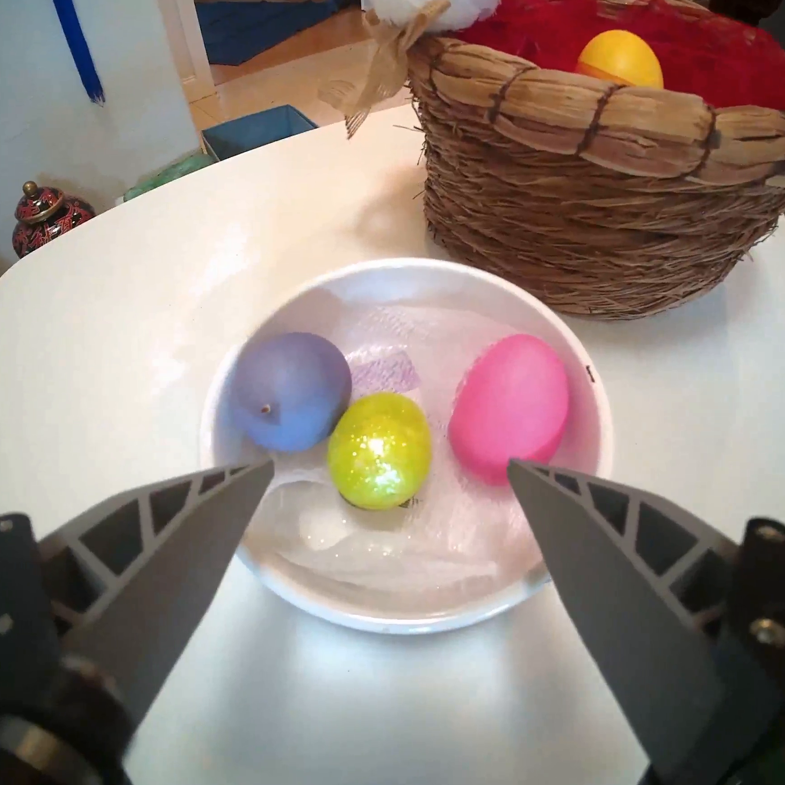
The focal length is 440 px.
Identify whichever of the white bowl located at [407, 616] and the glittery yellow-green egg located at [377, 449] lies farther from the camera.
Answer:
The glittery yellow-green egg is further.
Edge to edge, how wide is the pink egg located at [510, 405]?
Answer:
I'd say 4 centimeters.
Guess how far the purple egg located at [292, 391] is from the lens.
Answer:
Estimated at 14 centimeters.
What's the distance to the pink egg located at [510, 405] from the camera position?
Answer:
I'd estimate 14 centimeters.
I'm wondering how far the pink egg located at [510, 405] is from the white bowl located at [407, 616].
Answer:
roughly 7 centimeters
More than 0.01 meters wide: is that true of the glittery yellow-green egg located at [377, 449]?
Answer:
Yes
